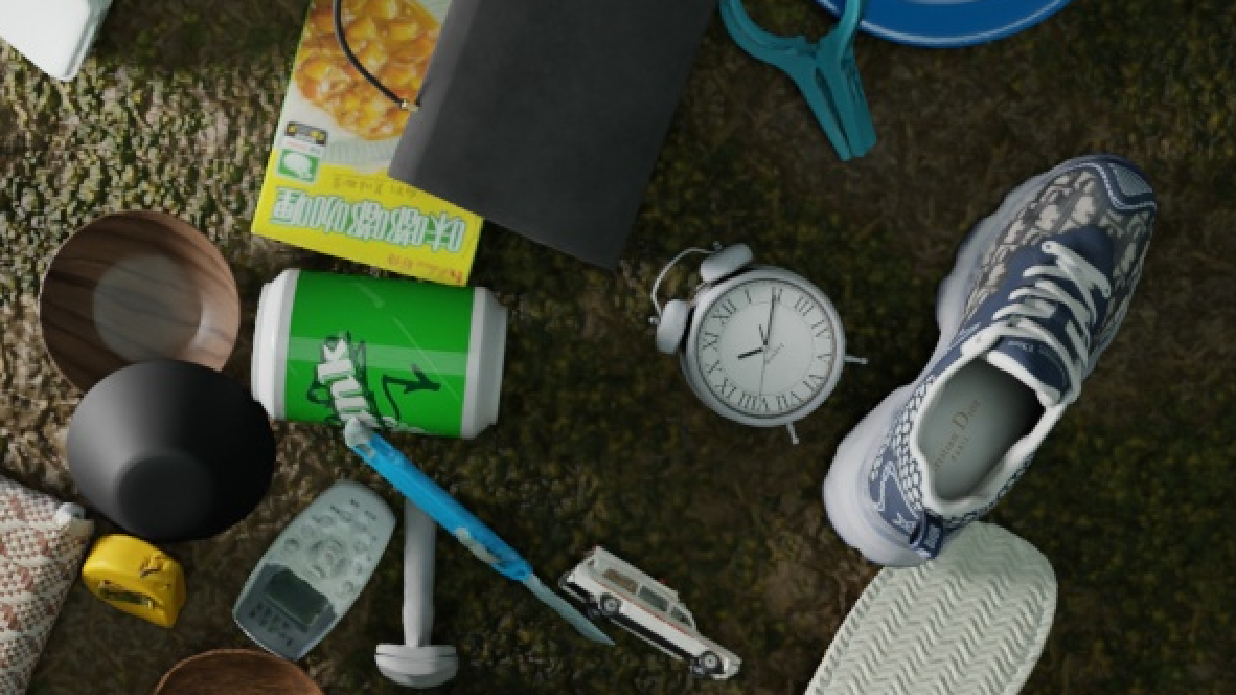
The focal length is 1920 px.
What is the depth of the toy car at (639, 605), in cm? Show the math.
Edge pixels: (572, 568), (740, 669)
Real span across the line of sight ≈ 11.6 cm
Apparent span = sqrt((740 - 572)^2 + (669 - 568)^2) = 196 px
Distance from the camera = focal length * real span / apparent span = 1920 * 11.6 / 196 = 113.6 cm
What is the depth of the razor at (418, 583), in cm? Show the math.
Edge pixels: (416, 505), (416, 688)
Real span across the line of sight ≈ 10.8 cm
Apparent span = 688 - 505 = 183 px
Distance from the camera = focal length * real span / apparent span = 1920 * 10.8 / 183 = 113.3 cm
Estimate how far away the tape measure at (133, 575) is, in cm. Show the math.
Edge pixels: (85, 558), (186, 598)
Real span across the line of sight ≈ 6.4 cm
Apparent span = sqrt((186 - 85)^2 + (598 - 558)^2) = 109 px
Distance from the camera = focal length * real span / apparent span = 1920 * 6.4 / 109 = 112.7 cm
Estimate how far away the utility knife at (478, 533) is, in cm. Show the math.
Edge pixels: (346, 426), (602, 645)
Real span across the line of sight ≈ 19.6 cm
Apparent span = sqrt((602 - 346)^2 + (645 - 426)^2) = 337 px
Distance from the camera = focal length * real span / apparent span = 1920 * 19.6 / 337 = 111.7 cm
